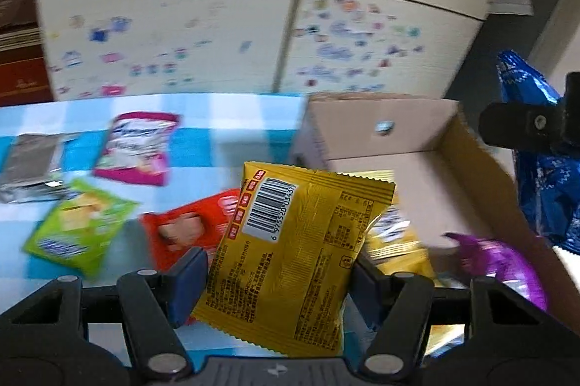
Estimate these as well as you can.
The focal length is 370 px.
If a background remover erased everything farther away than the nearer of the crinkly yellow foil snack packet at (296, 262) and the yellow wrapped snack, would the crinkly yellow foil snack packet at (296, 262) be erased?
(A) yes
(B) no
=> (B) no
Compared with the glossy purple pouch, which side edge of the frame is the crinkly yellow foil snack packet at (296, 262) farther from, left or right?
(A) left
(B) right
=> (B) right
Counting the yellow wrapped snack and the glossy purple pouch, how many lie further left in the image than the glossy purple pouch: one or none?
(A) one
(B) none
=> (A) one
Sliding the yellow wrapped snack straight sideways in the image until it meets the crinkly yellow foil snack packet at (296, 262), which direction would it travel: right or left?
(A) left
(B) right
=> (A) left
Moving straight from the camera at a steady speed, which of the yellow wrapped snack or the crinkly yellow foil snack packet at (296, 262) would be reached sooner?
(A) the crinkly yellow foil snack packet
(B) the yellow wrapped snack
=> (A) the crinkly yellow foil snack packet
